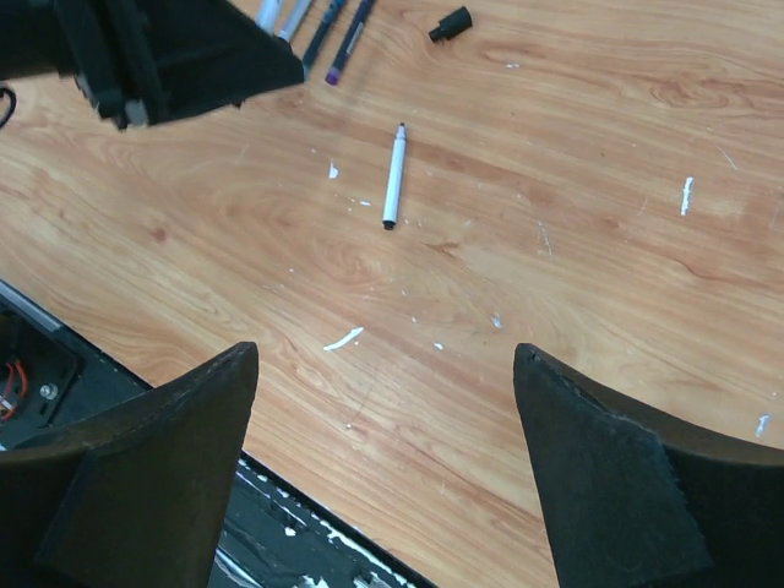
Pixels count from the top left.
### Would the gripper fingertips be able to reach the white pen at (398, 152) by moving at most 8in in a straight line? Reply YES or NO.
NO

### To line up with the tiny black cylindrical pen cap at (458, 21), should the gripper head left or head right?
Right

### Which direction on screen, down or up, brings the white pen at (398, 152) to the tiny black cylindrical pen cap at (458, 21)?
Up

